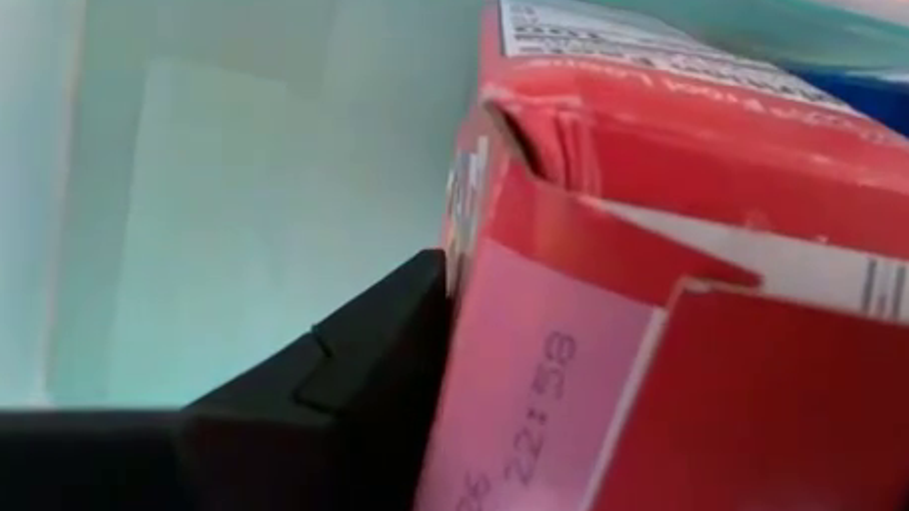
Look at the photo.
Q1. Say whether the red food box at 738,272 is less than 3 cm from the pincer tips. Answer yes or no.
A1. no

